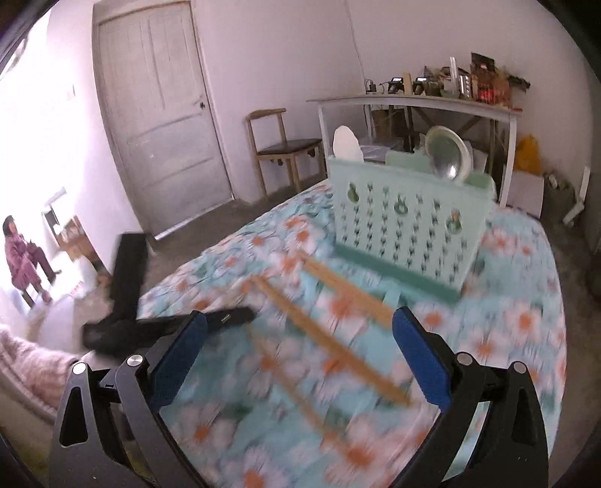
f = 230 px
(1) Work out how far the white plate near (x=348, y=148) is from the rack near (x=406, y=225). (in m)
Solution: 0.111
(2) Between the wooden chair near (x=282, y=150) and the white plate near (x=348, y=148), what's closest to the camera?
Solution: white plate
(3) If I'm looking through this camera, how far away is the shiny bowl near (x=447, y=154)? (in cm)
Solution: 18.6
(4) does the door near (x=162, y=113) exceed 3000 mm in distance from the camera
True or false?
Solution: False
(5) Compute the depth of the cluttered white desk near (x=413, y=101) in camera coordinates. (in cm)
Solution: 79.5
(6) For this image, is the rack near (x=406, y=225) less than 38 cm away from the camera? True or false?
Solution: True
